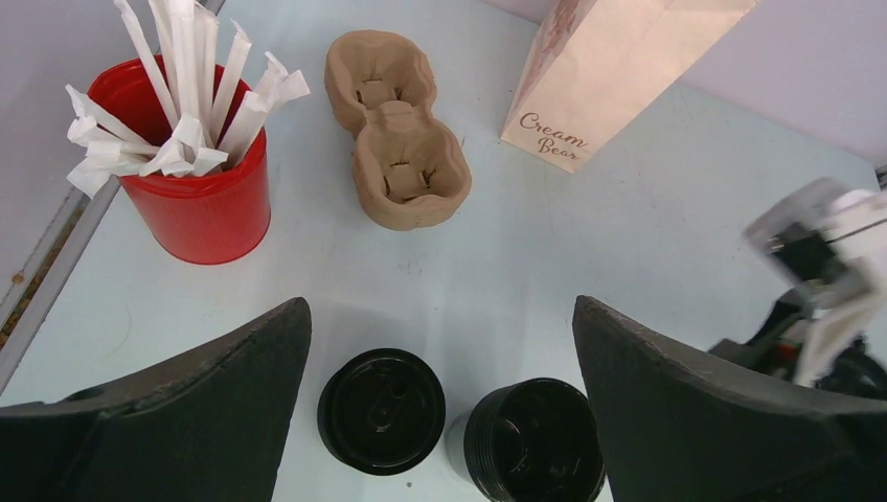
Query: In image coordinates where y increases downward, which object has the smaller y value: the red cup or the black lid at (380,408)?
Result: the red cup
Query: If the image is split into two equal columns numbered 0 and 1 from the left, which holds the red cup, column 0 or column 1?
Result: column 0
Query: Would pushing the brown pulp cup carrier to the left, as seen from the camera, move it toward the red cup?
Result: yes
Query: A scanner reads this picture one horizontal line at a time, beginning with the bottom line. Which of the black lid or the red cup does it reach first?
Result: the black lid
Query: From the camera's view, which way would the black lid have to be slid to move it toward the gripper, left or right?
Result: right
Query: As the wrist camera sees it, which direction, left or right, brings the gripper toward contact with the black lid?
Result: left
